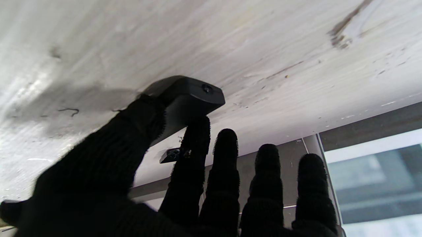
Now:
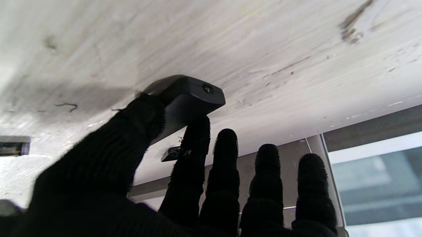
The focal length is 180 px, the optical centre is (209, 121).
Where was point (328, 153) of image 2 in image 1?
[324, 152]
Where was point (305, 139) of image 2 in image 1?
[301, 139]
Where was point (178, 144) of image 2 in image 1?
[178, 144]
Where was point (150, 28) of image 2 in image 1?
[150, 38]
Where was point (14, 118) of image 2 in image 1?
[17, 123]
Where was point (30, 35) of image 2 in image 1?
[37, 46]
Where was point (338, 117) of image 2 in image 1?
[332, 118]
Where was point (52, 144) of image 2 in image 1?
[53, 147]
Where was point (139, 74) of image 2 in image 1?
[139, 80]
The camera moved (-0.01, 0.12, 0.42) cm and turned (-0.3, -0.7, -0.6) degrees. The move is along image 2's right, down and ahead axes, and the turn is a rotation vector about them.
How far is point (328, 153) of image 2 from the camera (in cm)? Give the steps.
Same point in image 1: (324, 152)
Lens distortion: small
With the camera's turn undone = (324, 152) rotated by (0.3, 0.7, 0.6) degrees = (327, 152)
Disparity in x = 327 − 328 = -1 px, too small to triangulate
Depth by eye ≈ 42.2 cm
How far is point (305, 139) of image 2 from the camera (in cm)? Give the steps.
Same point in image 1: (301, 139)
Lens distortion: small
With the camera's turn undone = (301, 139) rotated by (0.3, 0.7, 0.6) degrees = (304, 139)
Disparity in x = 304 − 305 = -1 px, too small to triangulate
Depth by eye ≈ 44.9 cm
